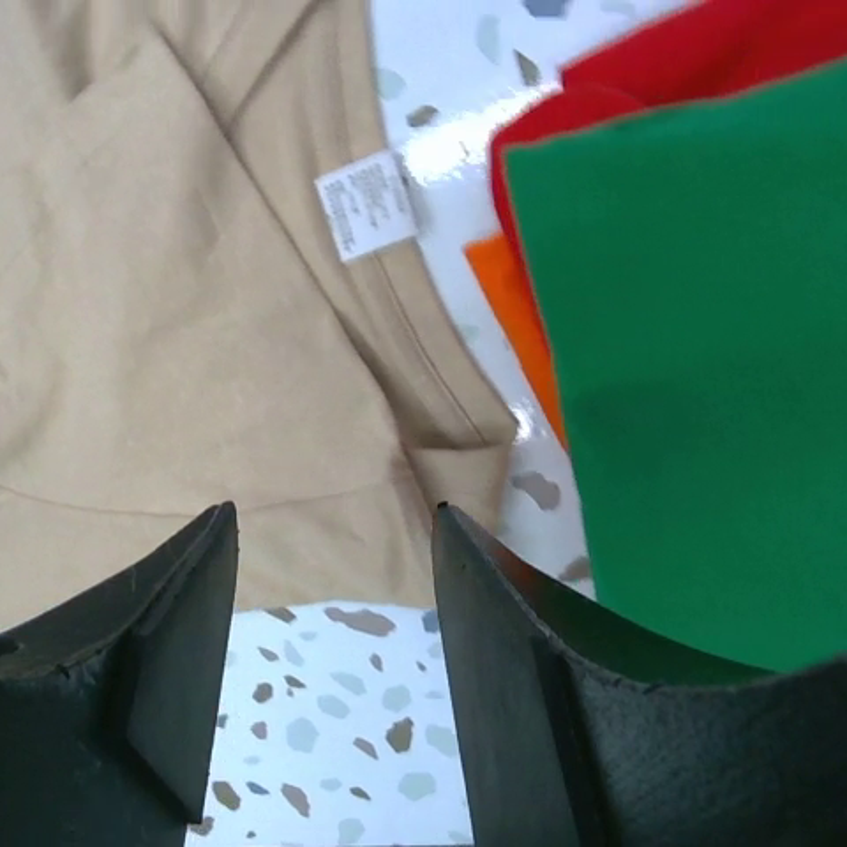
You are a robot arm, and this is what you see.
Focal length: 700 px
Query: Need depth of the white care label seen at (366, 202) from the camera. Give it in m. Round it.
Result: Close to 0.25 m.
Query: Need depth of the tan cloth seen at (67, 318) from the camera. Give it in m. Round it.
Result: Close to 0.30 m.
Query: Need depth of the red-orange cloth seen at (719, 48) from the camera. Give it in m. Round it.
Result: Close to 0.18 m.
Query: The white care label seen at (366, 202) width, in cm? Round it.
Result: 3 cm, roughly.
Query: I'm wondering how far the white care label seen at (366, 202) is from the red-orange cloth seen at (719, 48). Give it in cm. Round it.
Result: Around 11 cm.
